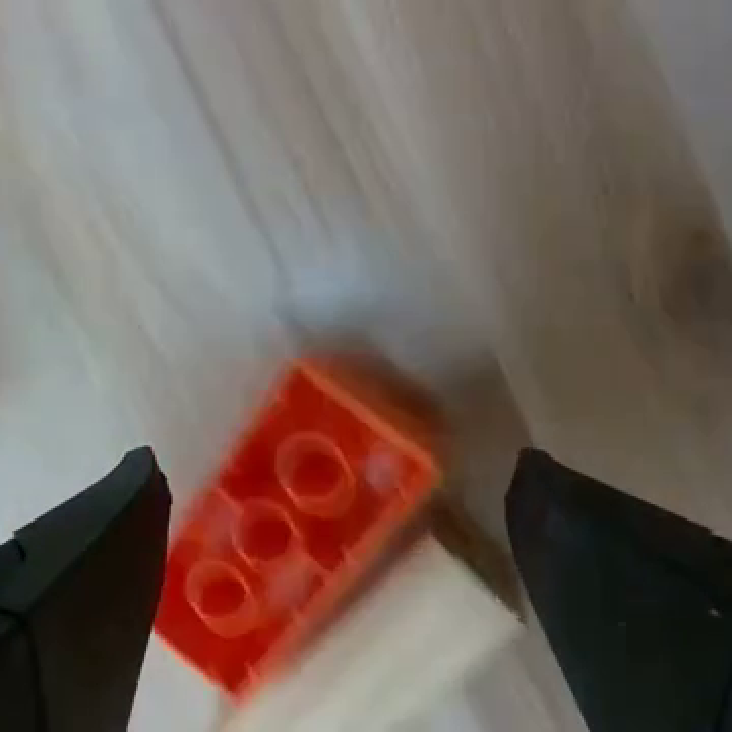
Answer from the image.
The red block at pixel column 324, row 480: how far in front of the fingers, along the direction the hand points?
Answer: Roughly 0.6 cm.
